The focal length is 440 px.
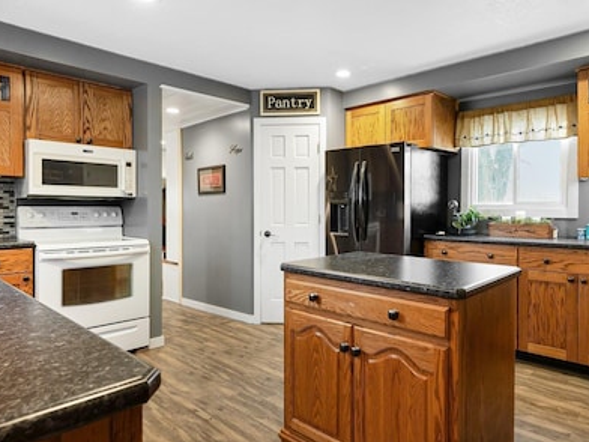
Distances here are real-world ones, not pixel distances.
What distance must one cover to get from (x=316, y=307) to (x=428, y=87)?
2.67 metres

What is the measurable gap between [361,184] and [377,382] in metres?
2.46

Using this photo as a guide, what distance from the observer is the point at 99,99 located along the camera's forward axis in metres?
3.87

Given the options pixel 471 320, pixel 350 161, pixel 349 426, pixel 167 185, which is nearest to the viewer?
pixel 471 320

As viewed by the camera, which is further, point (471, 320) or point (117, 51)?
point (117, 51)

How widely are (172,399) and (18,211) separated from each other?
211 centimetres

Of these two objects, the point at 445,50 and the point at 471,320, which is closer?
the point at 471,320

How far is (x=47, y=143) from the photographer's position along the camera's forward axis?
3514 millimetres

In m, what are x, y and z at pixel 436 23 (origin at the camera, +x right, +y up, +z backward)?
(0.95, 1.31, -2.90)

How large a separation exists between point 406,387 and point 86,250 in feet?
8.65

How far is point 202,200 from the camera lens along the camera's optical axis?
17.4ft

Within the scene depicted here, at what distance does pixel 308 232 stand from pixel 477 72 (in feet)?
6.92

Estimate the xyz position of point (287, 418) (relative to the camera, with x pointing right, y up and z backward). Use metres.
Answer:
(-0.02, -0.95, -2.09)

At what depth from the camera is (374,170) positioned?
3862 millimetres

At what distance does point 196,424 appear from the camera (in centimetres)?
242

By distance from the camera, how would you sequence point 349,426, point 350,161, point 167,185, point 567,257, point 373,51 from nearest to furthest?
point 349,426 → point 567,257 → point 373,51 → point 350,161 → point 167,185

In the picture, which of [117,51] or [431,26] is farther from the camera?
[117,51]

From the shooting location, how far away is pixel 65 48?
3416mm

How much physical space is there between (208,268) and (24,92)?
7.99 ft

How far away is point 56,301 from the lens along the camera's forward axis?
3.26 meters

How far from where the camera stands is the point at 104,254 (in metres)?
3.47

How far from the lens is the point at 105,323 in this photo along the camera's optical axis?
11.5 ft

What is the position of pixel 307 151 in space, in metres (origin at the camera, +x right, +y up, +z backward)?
(0.15, 0.69, -4.45)
